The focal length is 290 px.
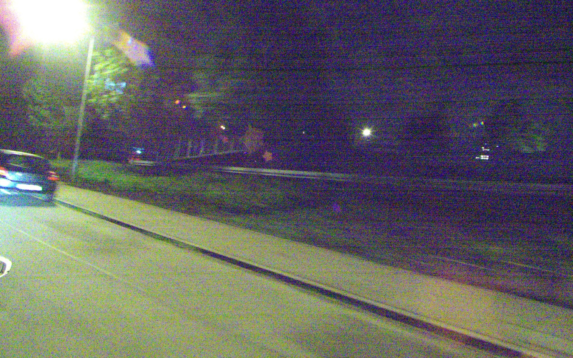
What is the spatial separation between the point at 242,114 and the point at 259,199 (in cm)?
335

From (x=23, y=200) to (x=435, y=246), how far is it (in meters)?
12.4

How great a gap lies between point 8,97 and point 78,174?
19730 mm

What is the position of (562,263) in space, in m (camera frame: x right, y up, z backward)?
(5.05, -1.35, -5.41)

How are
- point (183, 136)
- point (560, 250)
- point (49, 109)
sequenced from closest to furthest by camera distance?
1. point (560, 250)
2. point (49, 109)
3. point (183, 136)

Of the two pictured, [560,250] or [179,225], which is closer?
[560,250]

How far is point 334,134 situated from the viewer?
79.8 feet

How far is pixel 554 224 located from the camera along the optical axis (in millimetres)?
6825

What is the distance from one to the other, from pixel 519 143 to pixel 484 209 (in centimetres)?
2214

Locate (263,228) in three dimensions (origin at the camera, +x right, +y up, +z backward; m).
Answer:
(-0.72, -1.17, -8.72)

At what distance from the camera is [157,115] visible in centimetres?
1632

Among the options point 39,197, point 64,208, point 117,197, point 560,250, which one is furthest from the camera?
point 117,197

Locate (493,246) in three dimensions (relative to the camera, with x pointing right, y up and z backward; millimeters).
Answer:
(4410, -1223, -6316)

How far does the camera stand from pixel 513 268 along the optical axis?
5447mm

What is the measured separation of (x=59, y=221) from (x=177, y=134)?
28.3 meters

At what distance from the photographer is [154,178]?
14391 millimetres

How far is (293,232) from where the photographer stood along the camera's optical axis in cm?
829

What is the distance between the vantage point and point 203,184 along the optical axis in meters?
13.5

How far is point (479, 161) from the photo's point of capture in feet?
57.9

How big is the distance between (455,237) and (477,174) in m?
9.98

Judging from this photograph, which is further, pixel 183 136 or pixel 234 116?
pixel 183 136

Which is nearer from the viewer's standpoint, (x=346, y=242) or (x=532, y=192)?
(x=346, y=242)

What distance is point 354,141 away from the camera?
1092 inches
